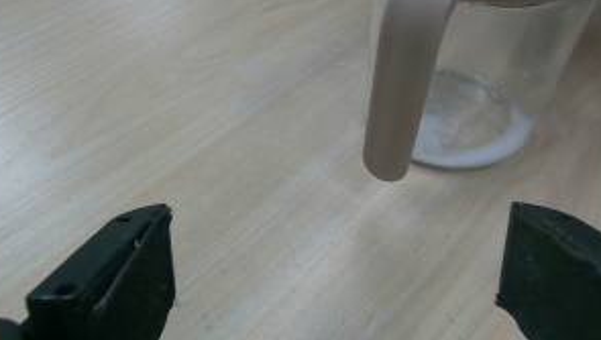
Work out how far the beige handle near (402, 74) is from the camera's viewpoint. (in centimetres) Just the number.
13.2
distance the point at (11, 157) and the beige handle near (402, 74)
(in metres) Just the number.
0.184
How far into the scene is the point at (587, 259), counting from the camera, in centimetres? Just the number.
7.1
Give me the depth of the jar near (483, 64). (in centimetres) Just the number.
15.7
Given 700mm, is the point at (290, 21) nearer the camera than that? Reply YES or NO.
YES
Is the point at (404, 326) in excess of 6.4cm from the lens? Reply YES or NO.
YES
